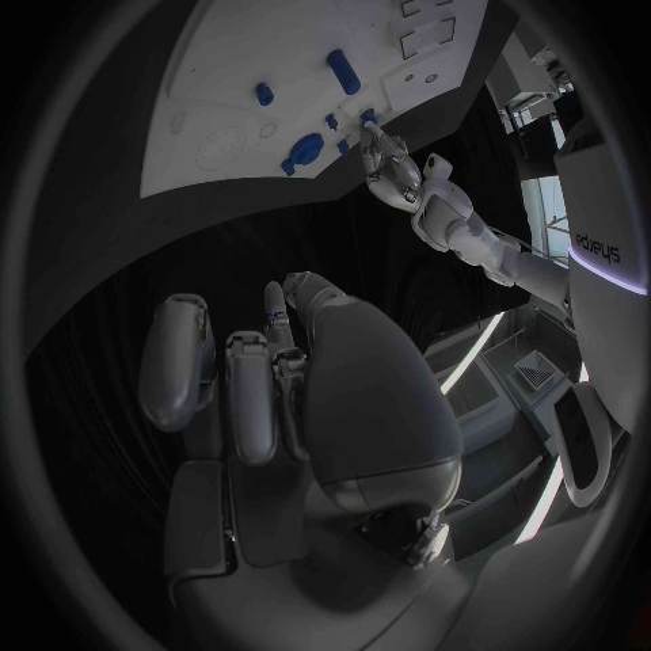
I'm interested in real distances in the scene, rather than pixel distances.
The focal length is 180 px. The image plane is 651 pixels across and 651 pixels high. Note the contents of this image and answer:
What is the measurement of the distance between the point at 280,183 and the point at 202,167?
7.63 inches

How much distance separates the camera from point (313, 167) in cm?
32.3

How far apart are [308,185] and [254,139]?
26.7cm

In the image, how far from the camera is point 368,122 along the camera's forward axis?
20.9 cm

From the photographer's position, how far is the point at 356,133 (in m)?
0.26

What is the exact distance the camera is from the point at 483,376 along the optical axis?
2.01 metres

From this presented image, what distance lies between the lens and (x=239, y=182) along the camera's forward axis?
0.774 ft

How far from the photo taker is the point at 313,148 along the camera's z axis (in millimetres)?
231

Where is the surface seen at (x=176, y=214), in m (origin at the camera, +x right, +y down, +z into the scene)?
(-0.205, -0.126, 0.195)

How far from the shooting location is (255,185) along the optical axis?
0.27 m

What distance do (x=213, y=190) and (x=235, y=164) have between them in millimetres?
49

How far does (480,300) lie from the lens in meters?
1.11

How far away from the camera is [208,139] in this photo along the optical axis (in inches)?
5.02

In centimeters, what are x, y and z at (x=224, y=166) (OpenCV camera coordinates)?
(-12.2, -16.1, 18.0)

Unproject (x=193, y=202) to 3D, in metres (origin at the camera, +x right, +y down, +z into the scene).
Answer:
(-0.182, -0.140, 0.202)
